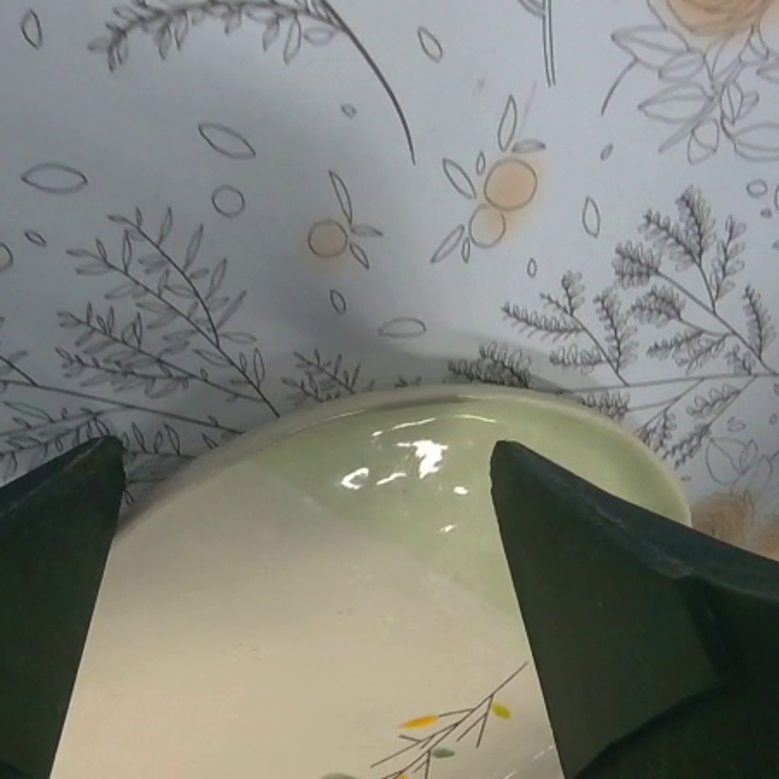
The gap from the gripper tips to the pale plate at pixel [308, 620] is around 6.1 cm.
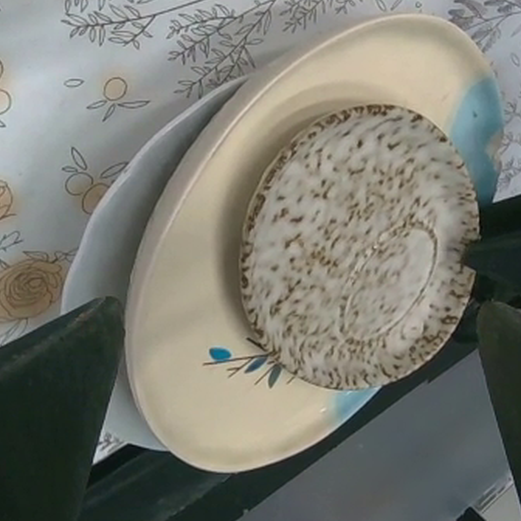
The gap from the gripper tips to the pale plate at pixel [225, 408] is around 12.0 cm.
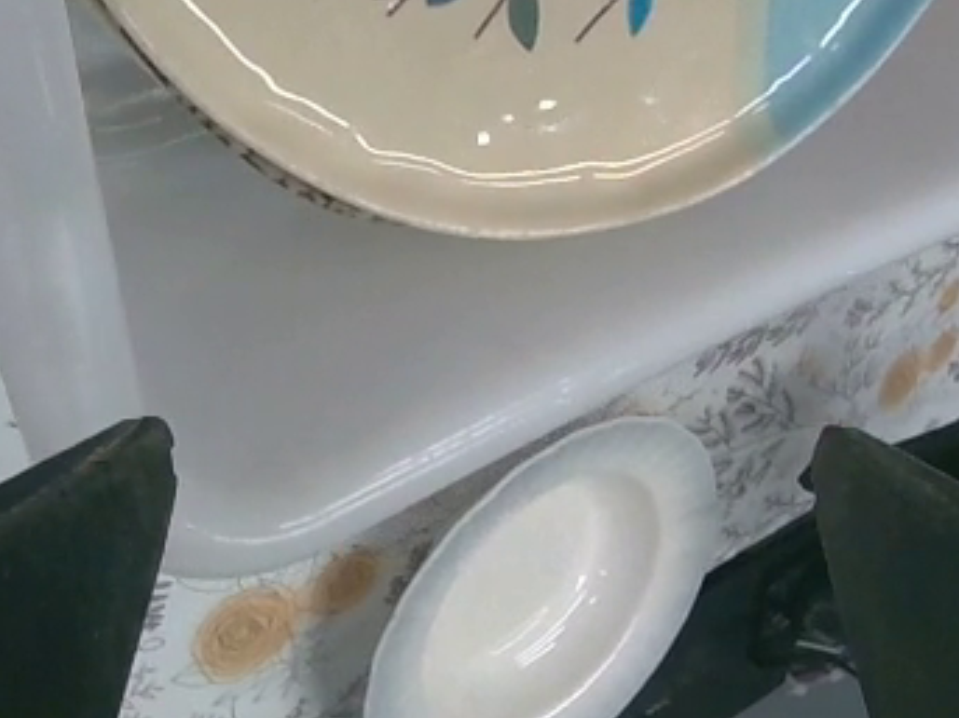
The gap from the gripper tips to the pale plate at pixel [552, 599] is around 36.3 cm.
